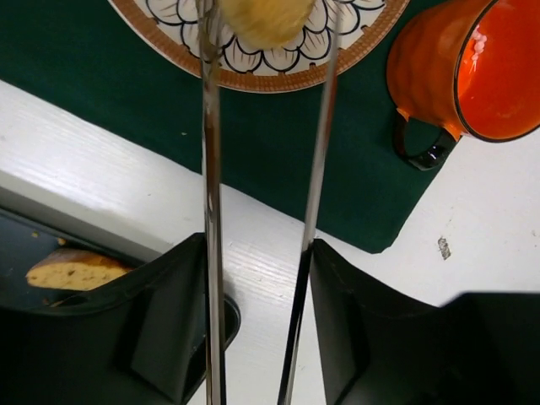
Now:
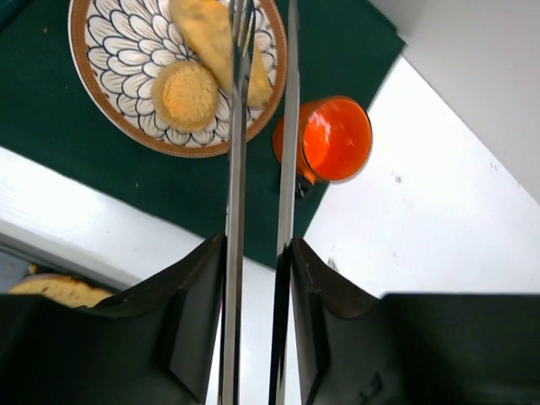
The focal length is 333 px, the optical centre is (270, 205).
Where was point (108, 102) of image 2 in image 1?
[132, 1]
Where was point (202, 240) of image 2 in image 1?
[272, 208]
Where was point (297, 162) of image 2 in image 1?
[435, 104]
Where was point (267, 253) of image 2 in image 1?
[361, 229]
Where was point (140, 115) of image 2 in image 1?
[184, 22]
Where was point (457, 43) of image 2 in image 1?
out of view
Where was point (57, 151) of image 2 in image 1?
[71, 82]
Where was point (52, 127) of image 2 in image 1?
[59, 45]
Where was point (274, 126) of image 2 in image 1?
[392, 39]
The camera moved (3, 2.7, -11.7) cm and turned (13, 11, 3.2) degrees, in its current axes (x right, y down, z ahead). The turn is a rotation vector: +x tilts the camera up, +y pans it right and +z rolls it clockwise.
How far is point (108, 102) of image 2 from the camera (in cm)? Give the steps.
In image 1: (132, 1)
Lens distortion: small
Corrected for the turn = (132, 1) rotated by (-13, -11, -3.2) degrees = (60, 88)
Shift in x = 60 − 108 = -48 px
Pixels from centre = 60 − 270 = -210 px
Depth = (focal length × move right − pixels from centre × move ahead) ÷ shift = (333 × 3 − (-210) × (-11.7)) ÷ (-48) = (999 − 2457) ÷ (-48) = -1458 ÷ (-48) = 30.4 cm
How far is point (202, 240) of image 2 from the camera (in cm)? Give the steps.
In image 1: (272, 208)
Lens distortion: small
Corrected for the turn = (272, 208) rotated by (-13, -11, -3.2) degrees = (209, 288)
Shift in y = 288 − 240 = 48 px
Pixels from centre = 288 − 205 = 83 px
Depth = (focal length × move down − pixels from centre × move ahead) ÷ shift = (333 × 2.7 − 83 × (-11.7)) ÷ 48 = (899.1 − (-971.1)) ÷ 48 = 1870.2 ÷ 48 = 39.0 cm
